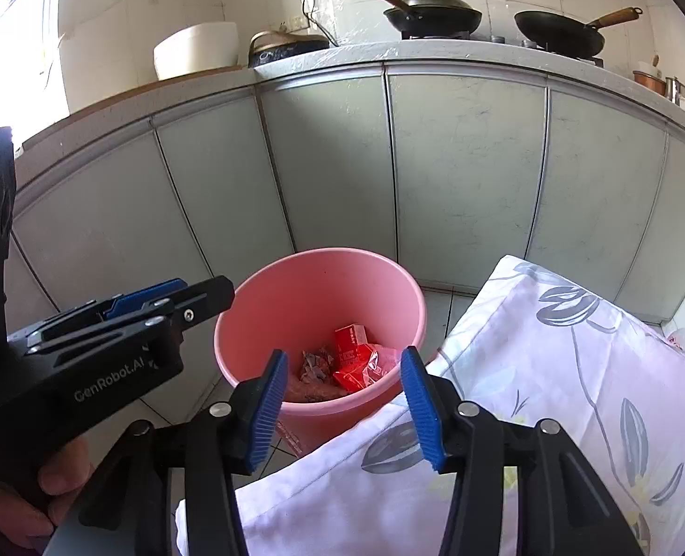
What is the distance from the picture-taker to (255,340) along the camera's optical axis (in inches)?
13.58

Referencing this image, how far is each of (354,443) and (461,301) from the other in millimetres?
816

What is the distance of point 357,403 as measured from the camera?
0.21 metres

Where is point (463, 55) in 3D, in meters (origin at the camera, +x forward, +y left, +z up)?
(0.446, -0.263, 0.487)

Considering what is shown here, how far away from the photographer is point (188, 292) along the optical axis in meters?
0.12

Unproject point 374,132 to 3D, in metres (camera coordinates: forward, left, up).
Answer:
(0.669, -0.082, 0.374)

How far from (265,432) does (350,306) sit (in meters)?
0.33

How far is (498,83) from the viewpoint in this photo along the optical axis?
46.6 centimetres

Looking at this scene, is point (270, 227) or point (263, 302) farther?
point (270, 227)

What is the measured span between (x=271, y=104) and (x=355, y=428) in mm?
827

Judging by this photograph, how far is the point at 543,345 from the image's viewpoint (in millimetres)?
222

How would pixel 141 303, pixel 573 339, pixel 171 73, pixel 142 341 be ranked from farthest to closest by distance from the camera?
1. pixel 171 73
2. pixel 573 339
3. pixel 141 303
4. pixel 142 341

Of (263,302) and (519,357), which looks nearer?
(519,357)

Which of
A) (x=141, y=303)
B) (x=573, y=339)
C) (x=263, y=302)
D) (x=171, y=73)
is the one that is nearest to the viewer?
(x=141, y=303)

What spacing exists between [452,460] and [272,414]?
0.06 m

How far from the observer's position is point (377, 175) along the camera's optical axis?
74.8cm

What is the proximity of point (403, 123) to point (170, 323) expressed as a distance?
2.317ft

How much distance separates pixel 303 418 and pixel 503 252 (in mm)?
739

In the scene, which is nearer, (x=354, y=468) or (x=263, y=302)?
(x=354, y=468)

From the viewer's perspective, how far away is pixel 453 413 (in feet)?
0.24

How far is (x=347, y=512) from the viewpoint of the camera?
0.473ft

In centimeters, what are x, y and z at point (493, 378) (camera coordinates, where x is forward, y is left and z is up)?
(21.1, -12.9, -8.5)

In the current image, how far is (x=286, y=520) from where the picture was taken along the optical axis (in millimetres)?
139
